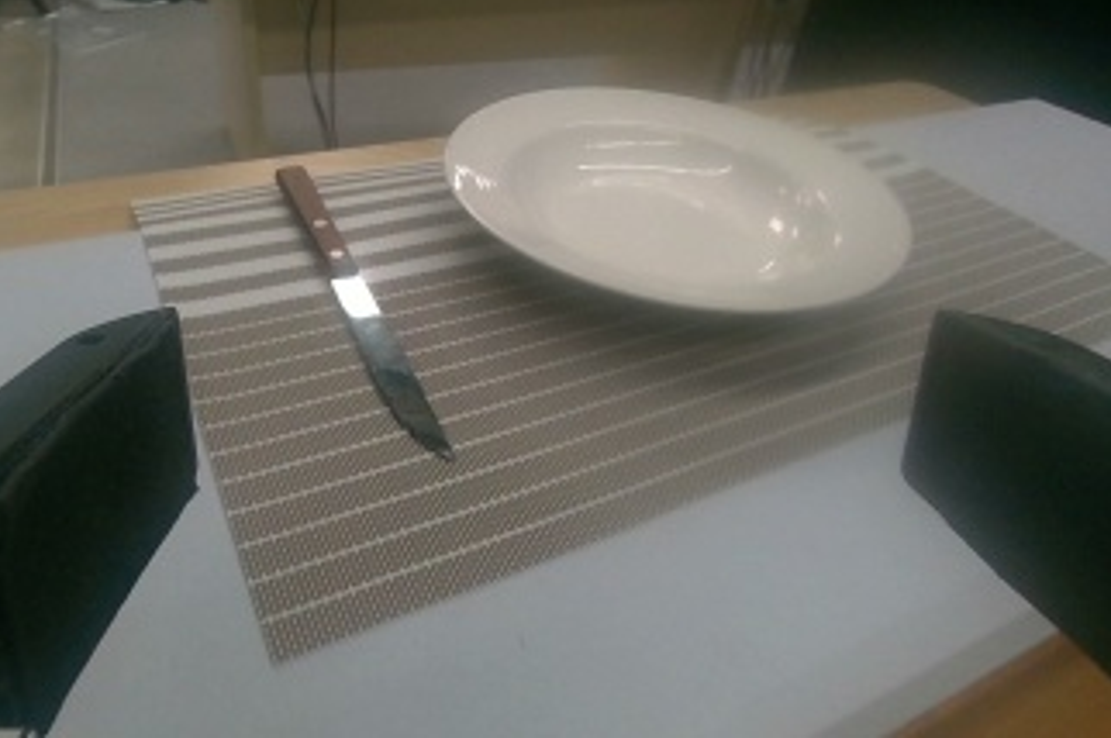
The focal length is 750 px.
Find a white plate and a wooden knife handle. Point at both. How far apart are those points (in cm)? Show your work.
White plate: pixel (671, 194), depth ≈ 39.6 cm
Wooden knife handle: pixel (298, 187), depth ≈ 37.4 cm
Offset in the image plane ≈ 19.2 cm
Depth offset = 39.6 − 37.4 = 2.2 cm
Straight-line distance = √(offset in the image plane² + depth offset²) = √(19.2² + 2.2²) = 19.3 cm
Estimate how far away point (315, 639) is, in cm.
19.7
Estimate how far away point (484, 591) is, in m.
0.21
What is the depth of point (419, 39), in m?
1.58
